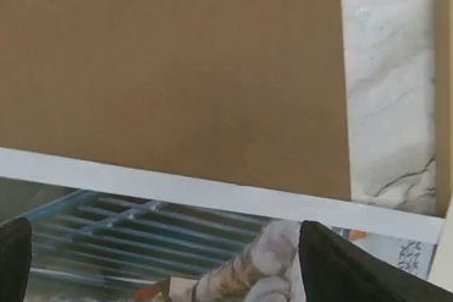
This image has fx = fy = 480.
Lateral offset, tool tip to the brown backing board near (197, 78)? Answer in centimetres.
right 1.3 centimetres
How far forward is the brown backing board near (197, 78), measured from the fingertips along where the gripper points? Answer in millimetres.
132 millimetres
